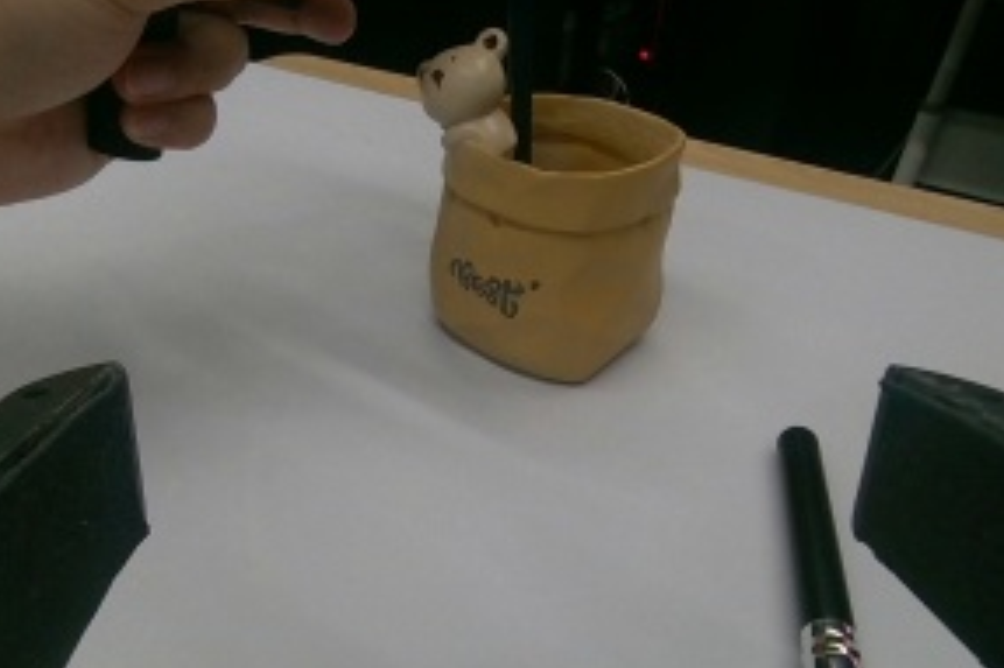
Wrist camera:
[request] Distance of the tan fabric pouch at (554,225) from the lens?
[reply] Depth: 22.8 centimetres.
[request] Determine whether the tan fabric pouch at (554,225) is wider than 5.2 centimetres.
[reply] yes
